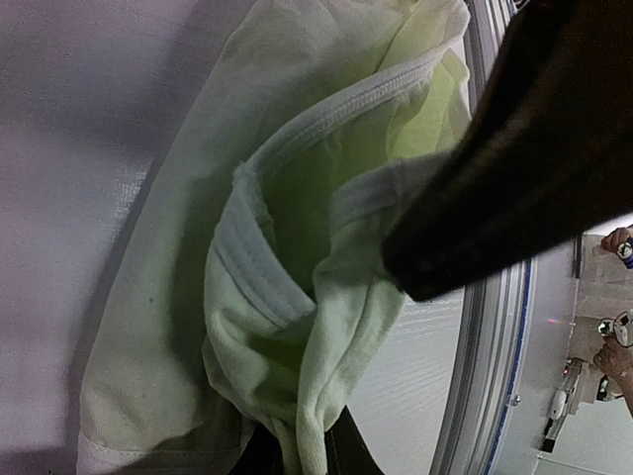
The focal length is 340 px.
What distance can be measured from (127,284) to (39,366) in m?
0.030

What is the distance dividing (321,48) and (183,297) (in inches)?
3.17

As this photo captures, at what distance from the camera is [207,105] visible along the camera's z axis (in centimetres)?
7.8

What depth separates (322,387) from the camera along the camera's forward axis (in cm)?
6.3

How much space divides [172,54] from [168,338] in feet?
0.231

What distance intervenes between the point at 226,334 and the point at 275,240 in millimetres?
23

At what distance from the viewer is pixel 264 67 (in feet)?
0.278

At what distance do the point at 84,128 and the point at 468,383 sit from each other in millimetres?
229

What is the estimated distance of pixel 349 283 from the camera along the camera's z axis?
2.49 inches

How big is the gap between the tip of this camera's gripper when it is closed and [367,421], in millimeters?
49

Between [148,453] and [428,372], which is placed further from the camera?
[428,372]

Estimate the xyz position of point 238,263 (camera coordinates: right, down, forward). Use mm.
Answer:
(-13, 6, 65)

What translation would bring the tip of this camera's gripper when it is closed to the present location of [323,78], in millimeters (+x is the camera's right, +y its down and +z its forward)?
(5, -98, 0)

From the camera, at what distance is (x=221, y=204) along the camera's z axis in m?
0.078

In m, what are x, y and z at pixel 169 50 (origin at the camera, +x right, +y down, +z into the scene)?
(-0.036, -0.047, 0.074)

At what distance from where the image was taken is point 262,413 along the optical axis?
65 millimetres

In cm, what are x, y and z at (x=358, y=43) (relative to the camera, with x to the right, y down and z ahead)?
(1.7, -6.3, 10.0)

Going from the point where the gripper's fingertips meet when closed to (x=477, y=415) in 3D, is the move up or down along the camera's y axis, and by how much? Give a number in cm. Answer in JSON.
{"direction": "down", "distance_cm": 6.8}

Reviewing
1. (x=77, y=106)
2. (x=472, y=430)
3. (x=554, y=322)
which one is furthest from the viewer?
(x=554, y=322)

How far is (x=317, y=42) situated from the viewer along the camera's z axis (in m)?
0.092

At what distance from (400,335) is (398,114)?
0.090 meters

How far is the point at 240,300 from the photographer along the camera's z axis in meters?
0.065

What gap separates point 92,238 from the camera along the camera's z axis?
0.212 feet

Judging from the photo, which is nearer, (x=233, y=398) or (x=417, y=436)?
(x=233, y=398)

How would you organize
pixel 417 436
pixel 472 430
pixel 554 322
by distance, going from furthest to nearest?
1. pixel 554 322
2. pixel 472 430
3. pixel 417 436

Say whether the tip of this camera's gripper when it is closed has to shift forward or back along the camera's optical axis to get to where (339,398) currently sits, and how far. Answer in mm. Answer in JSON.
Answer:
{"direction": "back", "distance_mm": 27}
